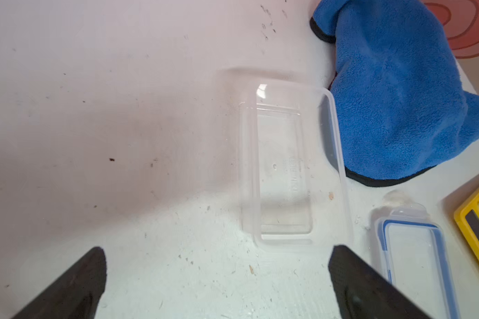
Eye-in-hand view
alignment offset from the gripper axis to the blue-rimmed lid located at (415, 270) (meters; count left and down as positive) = [-0.204, 0.140]
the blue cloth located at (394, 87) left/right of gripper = right
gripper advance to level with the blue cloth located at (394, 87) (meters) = 0.193
